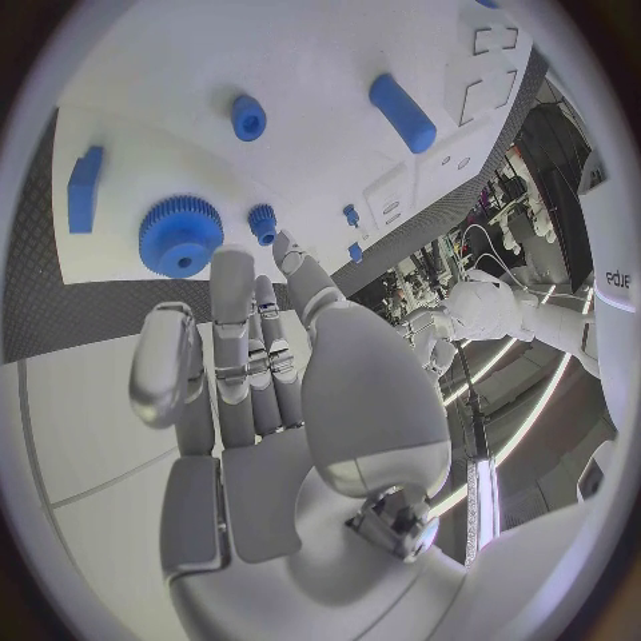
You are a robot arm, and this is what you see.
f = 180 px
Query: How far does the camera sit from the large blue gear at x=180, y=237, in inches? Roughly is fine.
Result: 3 inches
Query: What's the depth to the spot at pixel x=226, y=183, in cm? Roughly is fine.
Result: 9 centimetres
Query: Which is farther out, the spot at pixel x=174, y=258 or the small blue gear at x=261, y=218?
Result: the small blue gear at x=261, y=218
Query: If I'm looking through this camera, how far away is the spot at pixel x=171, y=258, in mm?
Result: 91 millimetres
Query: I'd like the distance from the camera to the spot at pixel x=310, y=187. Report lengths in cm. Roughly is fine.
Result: 13 centimetres
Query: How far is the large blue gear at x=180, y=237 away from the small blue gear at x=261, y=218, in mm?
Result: 60 millimetres
